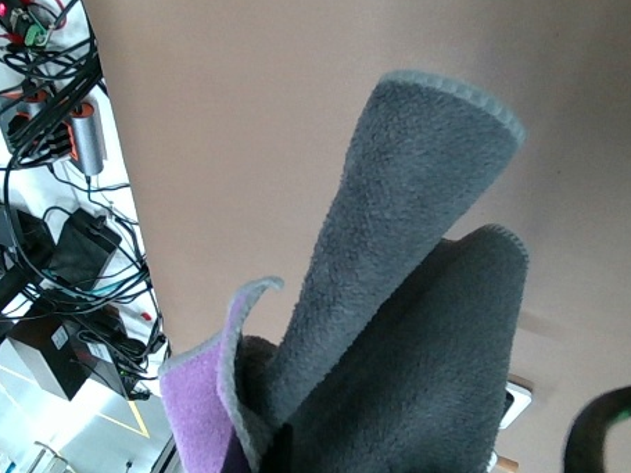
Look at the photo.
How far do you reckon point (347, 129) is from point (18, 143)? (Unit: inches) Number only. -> 16.4
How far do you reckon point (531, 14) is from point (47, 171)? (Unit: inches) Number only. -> 26.7
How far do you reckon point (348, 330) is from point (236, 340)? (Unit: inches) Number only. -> 1.4
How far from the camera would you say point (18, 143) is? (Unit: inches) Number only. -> 25.6
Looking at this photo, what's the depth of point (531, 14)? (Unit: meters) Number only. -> 0.391
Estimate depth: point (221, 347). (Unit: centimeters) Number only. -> 16.0
